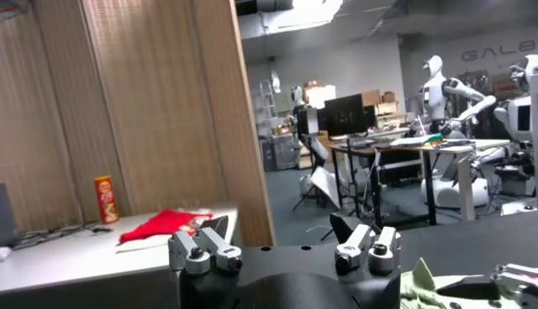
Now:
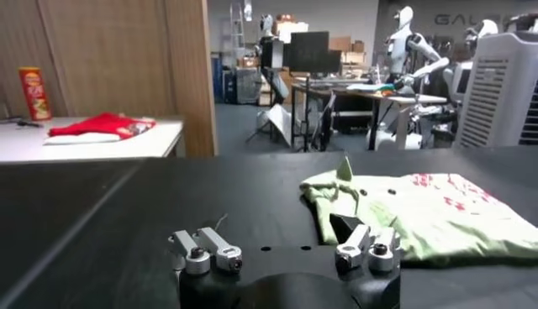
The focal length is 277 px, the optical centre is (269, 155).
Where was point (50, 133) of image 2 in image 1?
[121, 240]
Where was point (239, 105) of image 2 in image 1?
[279, 171]
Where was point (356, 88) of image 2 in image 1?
[401, 143]
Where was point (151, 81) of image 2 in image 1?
[203, 170]
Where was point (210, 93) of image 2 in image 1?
[261, 176]
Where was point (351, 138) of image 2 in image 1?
[403, 190]
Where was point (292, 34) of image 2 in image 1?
[326, 102]
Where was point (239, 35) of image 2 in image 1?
[271, 106]
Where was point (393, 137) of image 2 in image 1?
[455, 187]
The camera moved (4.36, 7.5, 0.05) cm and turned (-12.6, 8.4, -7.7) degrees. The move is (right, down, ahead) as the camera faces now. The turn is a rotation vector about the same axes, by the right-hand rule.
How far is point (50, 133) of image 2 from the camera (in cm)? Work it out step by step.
In image 1: (121, 240)
Lens distortion: small
With the camera's turn undone = (121, 240) rotated by (12.6, -8.4, 7.7) degrees = (64, 157)
Shift in y = 157 − 133 = 24 px
Pixels from centre = 157 − 155 = 2 px
Depth = (focal length × move down − pixels from centre × move ahead) ÷ shift = (277 × 7.5 − 2 × 0.05) ÷ 24 = (2077.5 − 0.1) ÷ 24 = 2077.4 ÷ 24 = 86.6 cm
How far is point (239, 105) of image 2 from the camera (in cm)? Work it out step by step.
In image 1: (279, 171)
Lens distortion: small
With the camera's turn undone = (279, 171) rotated by (12.6, -8.4, 7.7) degrees = (240, 108)
Shift in y = 108 − 105 = 3 px, too small to triangulate
Depth by eye ≈ 632.6 cm
